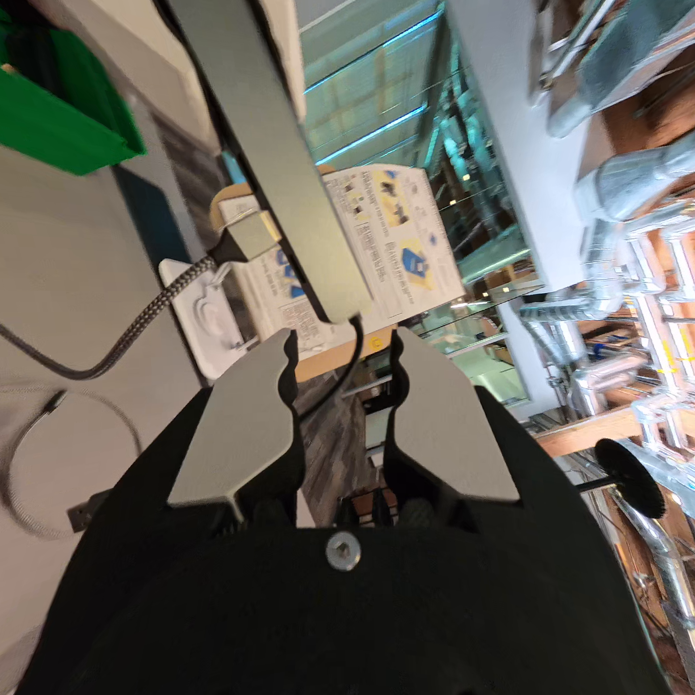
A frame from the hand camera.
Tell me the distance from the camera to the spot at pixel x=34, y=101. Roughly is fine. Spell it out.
One foot.
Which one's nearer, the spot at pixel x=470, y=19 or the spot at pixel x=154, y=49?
The spot at pixel x=154, y=49.
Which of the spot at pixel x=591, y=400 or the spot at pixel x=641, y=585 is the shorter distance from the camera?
The spot at pixel x=591, y=400.
